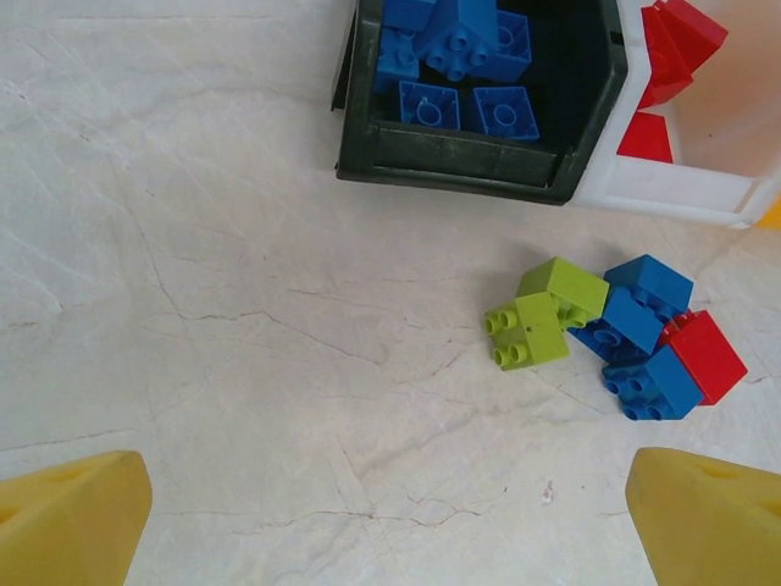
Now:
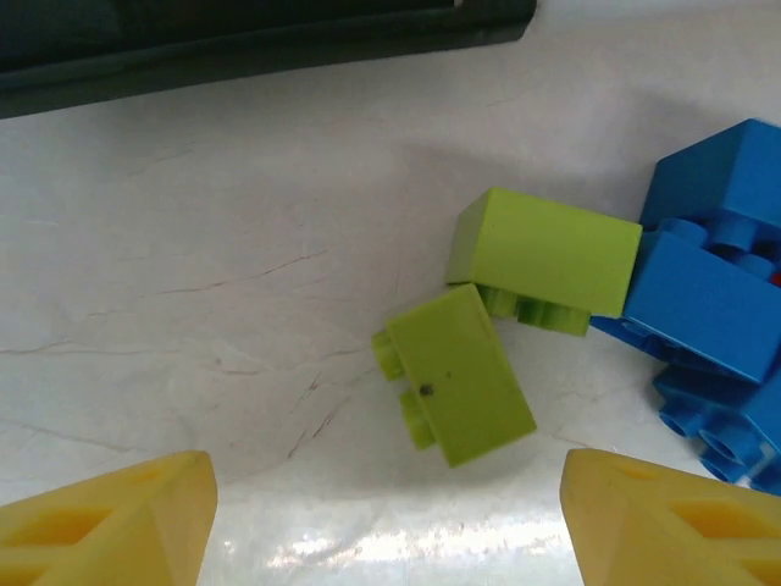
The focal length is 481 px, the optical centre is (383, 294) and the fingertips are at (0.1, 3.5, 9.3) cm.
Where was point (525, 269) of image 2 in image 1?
[567, 290]
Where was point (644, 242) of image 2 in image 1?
[610, 291]
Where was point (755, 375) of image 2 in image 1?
[649, 352]
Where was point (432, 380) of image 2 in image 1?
[531, 325]
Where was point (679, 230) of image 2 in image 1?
[622, 289]
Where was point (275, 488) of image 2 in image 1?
[424, 390]
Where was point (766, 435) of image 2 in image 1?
[655, 379]
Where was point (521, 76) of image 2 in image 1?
[551, 221]
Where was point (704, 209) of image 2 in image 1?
[630, 284]
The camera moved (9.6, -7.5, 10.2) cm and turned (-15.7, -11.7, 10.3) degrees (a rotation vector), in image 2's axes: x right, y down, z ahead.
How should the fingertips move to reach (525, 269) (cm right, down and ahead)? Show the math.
Same point in image 1: (567, 290)
Lens distortion: small
With the camera's turn undone = (567, 290) rotated by (15.7, 11.7, -10.3) degrees = (688, 97)
Parallax in y = 97 − 269 = -172 px
Pixels from centre = 97 − 294 = -197 px
Depth = (focal length × move down − pixels from centre × move ahead) / parallax = (481 × (-7.5) − (-197) × 10.2) / (-172) = (-3607.5 − (-2009.4)) / (-172) = -1598.1 / (-172) = 9.3 cm
Right of the camera = (x − centre x) × depth / focal length = (525 − 383) × 9.3 / 481 = 2.7 cm
Down from the camera = (y − centre y) × depth / focal length = (269 − 294) × 9.3 / 481 = -0.5 cm
From the fingertips = (right, down, depth) − fingertips = (2.7, -0.5, 9.3) − (0.1, 3.5, 9.3) = (2.6, -4.0, 0.0) cm
Between the fingers? no
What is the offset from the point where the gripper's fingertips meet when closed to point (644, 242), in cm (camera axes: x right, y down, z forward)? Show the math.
Same point in image 1: (610, 291)
Lens distortion: small
With the camera's turn undone = (610, 291) rotated by (15.7, 11.7, -10.3) degrees = (745, 86)
Parallax in y = 86 − 242 = -156 px
Pixels from centre = 86 − 294 = -208 px
Depth = (focal length × move down − pixels from centre × move ahead) / parallax = (481 × (-7.5) − (-208) × 10.2) / (-156) = (-3607.5 − (-2121.6)) / (-156) = -1485.9 / (-156) = 9.5 cm
Right of the camera = (x − centre x) × depth / focal length = (644 − 383) × 9.5 / 481 = 5.2 cm
Down from the camera = (y − centre y) × depth / focal length = (242 − 294) × 9.5 / 481 = -1.0 cm
From the fingertips = (right, down, depth) − fingertips = (5.2, -1.0, 9.5) − (0.1, 3.5, 9.3) = (5.1, -4.5, 0.2) cm
Between the fingers? no
